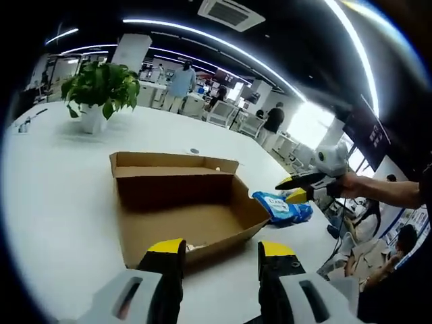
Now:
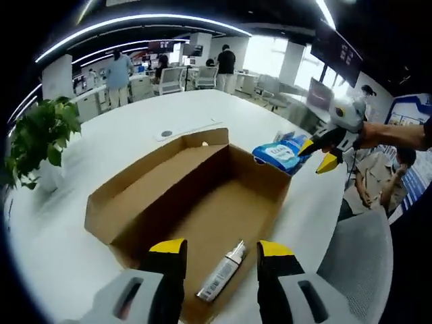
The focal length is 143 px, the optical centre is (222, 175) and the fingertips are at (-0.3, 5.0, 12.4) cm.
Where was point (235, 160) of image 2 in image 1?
[235, 192]
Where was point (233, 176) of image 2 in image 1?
[228, 202]
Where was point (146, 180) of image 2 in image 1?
[162, 168]
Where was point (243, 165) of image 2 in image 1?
[240, 198]
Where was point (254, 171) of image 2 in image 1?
[246, 203]
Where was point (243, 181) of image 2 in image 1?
[233, 209]
